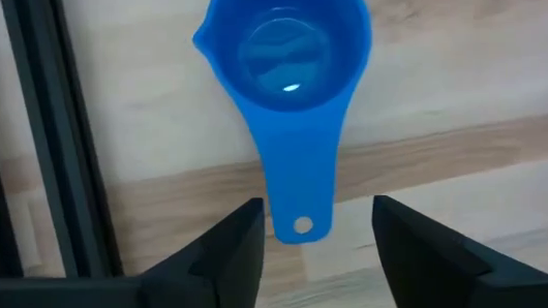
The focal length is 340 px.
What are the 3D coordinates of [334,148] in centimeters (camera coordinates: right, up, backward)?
(2.9, 0.3, -15.8)

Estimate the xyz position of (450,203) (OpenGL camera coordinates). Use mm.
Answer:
(110, -31, -203)

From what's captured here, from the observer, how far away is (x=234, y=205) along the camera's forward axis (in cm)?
19.6

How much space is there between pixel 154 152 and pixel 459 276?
0.556ft

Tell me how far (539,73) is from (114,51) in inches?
10.20

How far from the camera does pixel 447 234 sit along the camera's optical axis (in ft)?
0.246

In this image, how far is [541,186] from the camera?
0.675 feet

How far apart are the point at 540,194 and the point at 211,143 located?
20.9cm

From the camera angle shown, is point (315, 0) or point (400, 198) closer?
point (315, 0)

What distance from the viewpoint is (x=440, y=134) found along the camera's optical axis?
0.202 metres

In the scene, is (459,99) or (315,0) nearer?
(315,0)

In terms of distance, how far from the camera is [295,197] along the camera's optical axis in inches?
6.42

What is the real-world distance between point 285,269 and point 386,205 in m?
0.117

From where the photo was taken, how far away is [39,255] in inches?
7.29

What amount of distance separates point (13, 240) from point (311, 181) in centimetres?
16.2

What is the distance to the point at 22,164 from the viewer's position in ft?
0.605

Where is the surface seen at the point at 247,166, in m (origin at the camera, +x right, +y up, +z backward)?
(-0.015, -0.008, -0.196)

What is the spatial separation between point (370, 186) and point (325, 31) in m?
0.094

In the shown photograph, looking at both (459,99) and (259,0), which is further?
(459,99)

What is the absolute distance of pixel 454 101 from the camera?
202 millimetres

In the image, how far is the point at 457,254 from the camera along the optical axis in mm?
65
